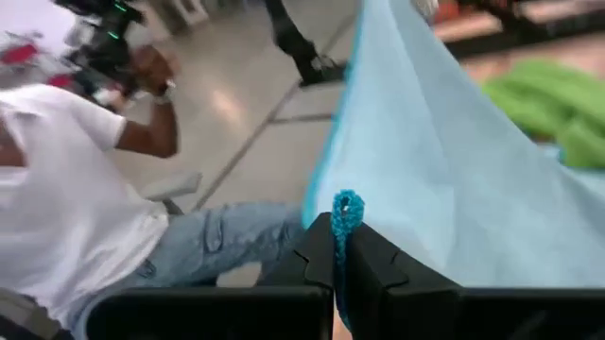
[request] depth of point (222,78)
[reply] Looks like 13.4ft.
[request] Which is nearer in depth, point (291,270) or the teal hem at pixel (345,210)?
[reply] That would be point (291,270).
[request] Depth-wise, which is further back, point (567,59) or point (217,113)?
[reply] It would be point (217,113).
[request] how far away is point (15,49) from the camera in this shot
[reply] Approximately 10.4ft.
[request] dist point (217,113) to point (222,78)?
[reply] Estimated: 3.4ft.
